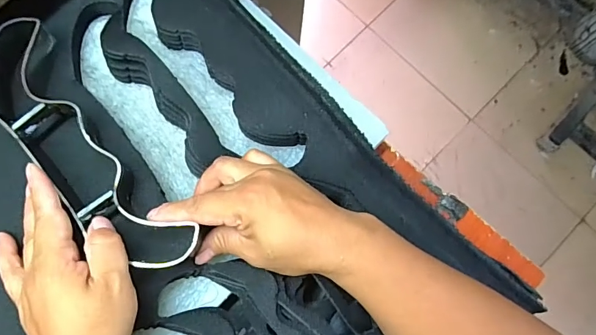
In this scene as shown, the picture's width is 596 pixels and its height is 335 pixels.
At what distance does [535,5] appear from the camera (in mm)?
1604

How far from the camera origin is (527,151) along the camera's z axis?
1488 millimetres

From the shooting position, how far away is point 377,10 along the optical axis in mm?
1575

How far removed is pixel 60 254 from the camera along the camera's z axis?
0.263 metres

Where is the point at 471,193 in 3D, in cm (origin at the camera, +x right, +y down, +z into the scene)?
(59.7, 9.2, 147.4)

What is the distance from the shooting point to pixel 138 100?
0.375 meters

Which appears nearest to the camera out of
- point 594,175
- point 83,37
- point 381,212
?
point 381,212

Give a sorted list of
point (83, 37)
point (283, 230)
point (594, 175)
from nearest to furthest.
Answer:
1. point (283, 230)
2. point (83, 37)
3. point (594, 175)

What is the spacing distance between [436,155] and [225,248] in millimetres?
1302

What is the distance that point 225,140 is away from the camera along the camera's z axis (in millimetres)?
372

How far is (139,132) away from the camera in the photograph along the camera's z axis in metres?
0.367

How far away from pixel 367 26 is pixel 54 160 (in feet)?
4.600

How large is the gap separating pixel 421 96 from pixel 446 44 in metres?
0.201

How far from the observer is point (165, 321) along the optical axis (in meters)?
0.312

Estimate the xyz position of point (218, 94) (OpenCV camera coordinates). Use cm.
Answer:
(-7.1, -6.5, 38.0)

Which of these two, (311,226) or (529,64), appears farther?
(529,64)

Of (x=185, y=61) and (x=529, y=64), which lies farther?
(x=529, y=64)

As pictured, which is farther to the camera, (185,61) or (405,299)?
(185,61)

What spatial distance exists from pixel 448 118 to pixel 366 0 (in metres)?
0.528

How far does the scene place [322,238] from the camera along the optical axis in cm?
28.5

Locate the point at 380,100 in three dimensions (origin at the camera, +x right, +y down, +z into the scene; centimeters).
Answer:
(29.0, -23.3, 153.5)

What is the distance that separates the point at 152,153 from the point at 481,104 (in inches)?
55.28

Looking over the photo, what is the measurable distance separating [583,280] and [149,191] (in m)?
1.577
